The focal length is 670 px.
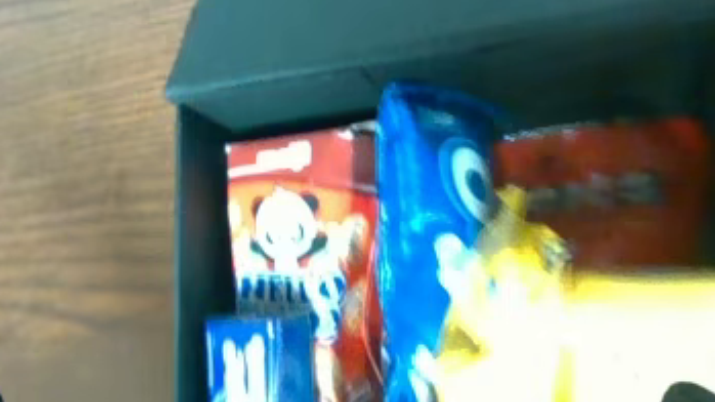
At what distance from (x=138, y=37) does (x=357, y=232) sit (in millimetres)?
197

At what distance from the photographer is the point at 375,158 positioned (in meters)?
0.258

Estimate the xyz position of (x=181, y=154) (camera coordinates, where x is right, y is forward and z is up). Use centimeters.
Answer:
(-6.9, 25.8, 1.8)

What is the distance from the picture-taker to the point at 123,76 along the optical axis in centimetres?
36.9

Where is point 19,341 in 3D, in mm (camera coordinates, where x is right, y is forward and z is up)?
(-190, 363, -79)

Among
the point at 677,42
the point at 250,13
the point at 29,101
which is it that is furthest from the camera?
the point at 29,101

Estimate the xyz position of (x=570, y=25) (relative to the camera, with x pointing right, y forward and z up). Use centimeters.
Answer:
(6.9, 21.8, 5.7)

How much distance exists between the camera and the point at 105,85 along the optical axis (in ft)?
1.219

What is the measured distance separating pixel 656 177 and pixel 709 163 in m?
0.018

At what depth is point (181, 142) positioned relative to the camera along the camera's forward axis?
25.8 centimetres

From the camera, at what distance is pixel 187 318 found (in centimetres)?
24.7

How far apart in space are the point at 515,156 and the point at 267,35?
0.111m

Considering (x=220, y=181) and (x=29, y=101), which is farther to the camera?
(x=29, y=101)

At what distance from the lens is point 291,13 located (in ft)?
0.862

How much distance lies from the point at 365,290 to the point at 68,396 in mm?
193

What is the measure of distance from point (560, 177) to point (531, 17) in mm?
73

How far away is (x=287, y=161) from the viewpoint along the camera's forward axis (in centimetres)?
25.9

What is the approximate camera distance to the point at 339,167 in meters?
0.253

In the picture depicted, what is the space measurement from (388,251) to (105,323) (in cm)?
18.2

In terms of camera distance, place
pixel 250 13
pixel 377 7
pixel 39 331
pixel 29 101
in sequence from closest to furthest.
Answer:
pixel 377 7 < pixel 250 13 < pixel 39 331 < pixel 29 101

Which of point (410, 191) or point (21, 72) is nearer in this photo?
point (410, 191)

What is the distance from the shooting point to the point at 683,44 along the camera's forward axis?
0.733ft

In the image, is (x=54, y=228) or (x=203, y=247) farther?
(x=54, y=228)
